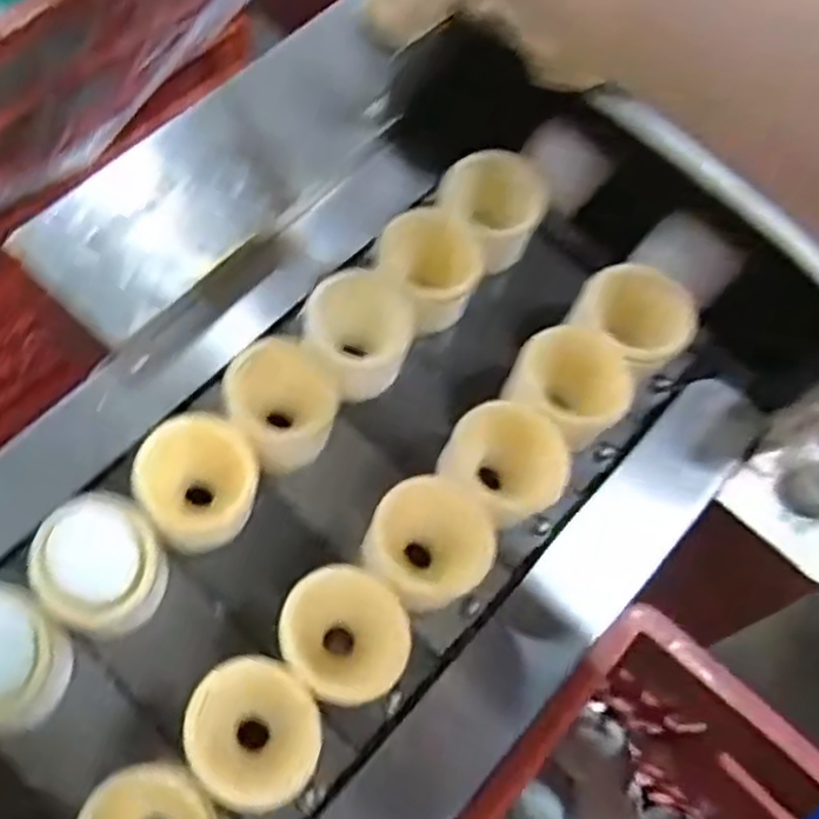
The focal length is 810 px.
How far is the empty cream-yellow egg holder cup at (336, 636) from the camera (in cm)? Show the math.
Edge pixels: (344, 564), (344, 708)
Physical span ≈ 7.2 cm
Span in pixels = 708 - 564 = 144 px
Distance = focal length * physical span / span in pixels = 810 * 7.2 / 144 = 40.5 cm
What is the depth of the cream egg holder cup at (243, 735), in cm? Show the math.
Edge pixels: (251, 655), (251, 816)
Physical span ≈ 7.6 cm
Span in pixels = 816 - 655 = 161 px
Distance = focal length * physical span / span in pixels = 810 * 7.6 / 161 = 38.2 cm
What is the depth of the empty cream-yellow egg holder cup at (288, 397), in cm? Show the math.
Edge pixels: (247, 347), (319, 453)
Physical span ≈ 7.1 cm
Span in pixels = sqrt((319 - 247)^2 + (453 - 347)^2) = 128 px
Distance = focal length * physical span / span in pixels = 810 * 7.1 / 128 = 44.9 cm
